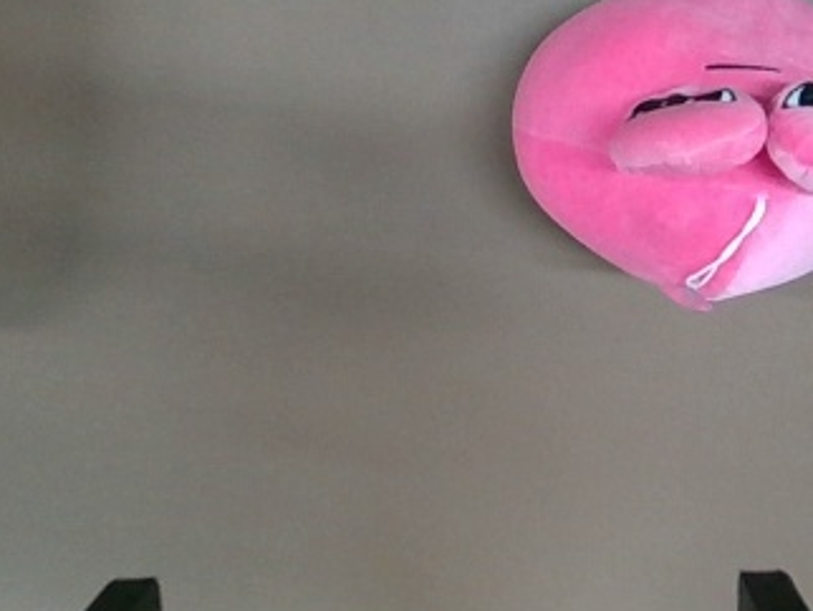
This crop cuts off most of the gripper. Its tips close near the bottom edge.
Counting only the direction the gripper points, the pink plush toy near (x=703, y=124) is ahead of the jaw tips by 23.0 centimetres.
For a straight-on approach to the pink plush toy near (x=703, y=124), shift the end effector 8.6 centimetres right and 7.7 centimetres up.
